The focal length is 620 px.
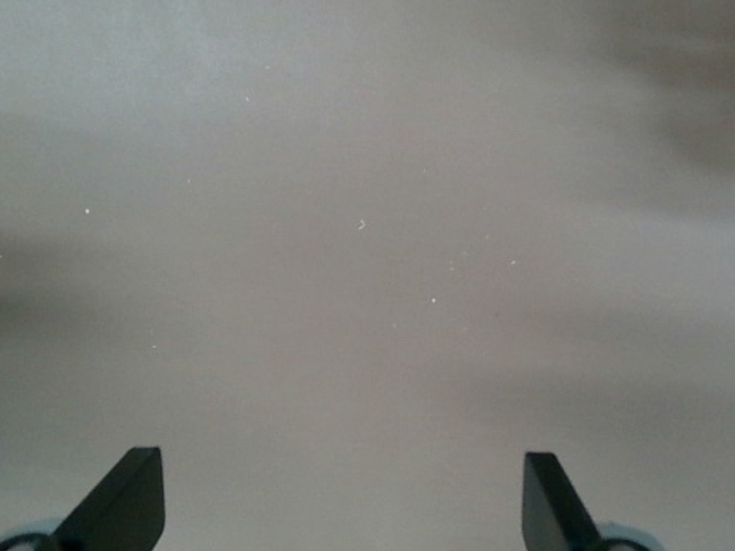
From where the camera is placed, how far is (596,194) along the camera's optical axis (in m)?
0.561

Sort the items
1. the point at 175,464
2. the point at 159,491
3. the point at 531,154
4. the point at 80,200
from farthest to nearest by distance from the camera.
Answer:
the point at 175,464, the point at 80,200, the point at 531,154, the point at 159,491

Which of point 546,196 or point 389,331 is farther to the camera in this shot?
point 389,331

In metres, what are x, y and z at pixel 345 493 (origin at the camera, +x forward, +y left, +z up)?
(0.647, 0.022, -0.224)

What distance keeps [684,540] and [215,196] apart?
1.933ft

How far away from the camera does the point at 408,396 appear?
618 millimetres

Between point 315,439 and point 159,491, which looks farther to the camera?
point 315,439

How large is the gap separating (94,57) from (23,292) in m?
0.244

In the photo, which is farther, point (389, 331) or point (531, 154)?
point (389, 331)

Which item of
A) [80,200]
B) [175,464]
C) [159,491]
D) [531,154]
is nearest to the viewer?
[159,491]

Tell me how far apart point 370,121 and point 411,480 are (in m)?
0.363

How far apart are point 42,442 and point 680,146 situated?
0.700m

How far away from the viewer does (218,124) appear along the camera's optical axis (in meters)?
0.572

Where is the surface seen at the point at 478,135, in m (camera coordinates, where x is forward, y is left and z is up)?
(0.556, -0.102, 0.129)

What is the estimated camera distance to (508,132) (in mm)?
554

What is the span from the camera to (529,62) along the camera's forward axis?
21.21 inches

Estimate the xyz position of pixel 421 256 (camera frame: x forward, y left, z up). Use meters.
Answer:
(0.585, -0.052, 0.019)

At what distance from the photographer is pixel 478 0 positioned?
1.739 ft

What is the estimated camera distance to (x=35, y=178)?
1.958 feet

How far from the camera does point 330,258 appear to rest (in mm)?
592

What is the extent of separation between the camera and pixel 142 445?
65.2 centimetres

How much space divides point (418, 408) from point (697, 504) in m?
0.302

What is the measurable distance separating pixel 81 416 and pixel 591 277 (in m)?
0.533
